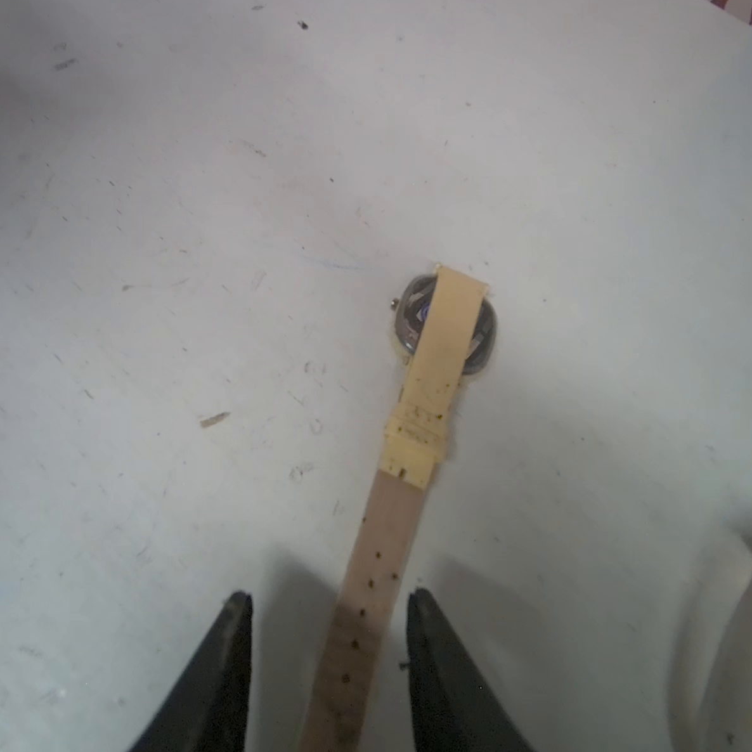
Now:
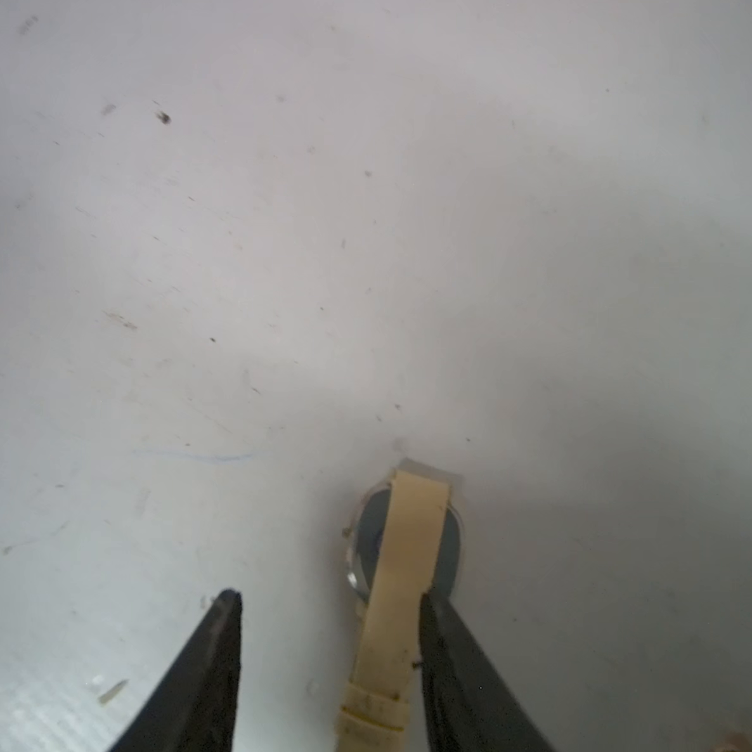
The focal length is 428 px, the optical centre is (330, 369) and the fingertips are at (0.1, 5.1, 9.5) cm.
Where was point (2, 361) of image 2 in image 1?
[142, 150]
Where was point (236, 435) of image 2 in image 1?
[346, 250]
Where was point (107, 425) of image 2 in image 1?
[232, 217]
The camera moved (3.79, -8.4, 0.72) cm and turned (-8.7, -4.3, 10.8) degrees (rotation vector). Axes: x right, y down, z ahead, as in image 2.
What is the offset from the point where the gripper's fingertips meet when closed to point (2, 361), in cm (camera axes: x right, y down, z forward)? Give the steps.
Same point in image 1: (142, 150)
Lens distortion: small
Without the rotation = (142, 150) rotated by (8.7, 4.3, -10.8) degrees = (119, 110)
Shift in y = 110 - 361 = -251 px
Pixels from centre = 110 - 369 = -259 px
Depth = (focal length · move down - pixels from centre · move ahead) / shift = (428 · (-8.4) - (-259) · 0.72) / (-251) = (-3595.2 - (-186.48)) / (-251) = -3408.72 / (-251) = 13.6 cm
Right of the camera = (x - centre x) · depth / focal length = (2 - 330) · 13.6 / 428 = -10.4 cm
Down from the camera = (y - centre y) · depth / focal length = (361 - 369) · 13.6 / 428 = -0.3 cm
Offset = (right, down, depth) - fingertips = (-10.4, -0.3, 13.6) - (0.1, 5.1, 9.5) = (-10.5, -5.4, 4.1) cm
Would the fingertips close on that exact spot? no
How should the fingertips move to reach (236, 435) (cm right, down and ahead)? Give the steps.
Same point in image 1: (346, 250)
Lens distortion: small
Without the rotation = (346, 250) rotated by (8.7, 4.3, -10.8) degrees = (350, 172)
Shift in y = 172 - 435 = -263 px
Pixels from centre = 172 - 369 = -197 px
Depth = (focal length · move down - pixels from centre · move ahead) / shift = (428 · (-8.4) - (-197) · 0.72) / (-263) = (-3595.2 - (-141.84)) / (-263) = -3453.36 / (-263) = 13.1 cm
Right of the camera = (x - centre x) · depth / focal length = (236 - 330) · 13.1 / 428 = -2.9 cm
Down from the camera = (y - centre y) · depth / focal length = (435 - 369) · 13.1 / 428 = 2.0 cm
Offset = (right, down, depth) - fingertips = (-2.9, 2.0, 13.1) - (0.1, 5.1, 9.5) = (-3.0, -3.1, 3.6) cm
Would the fingertips close on that exact spot? no
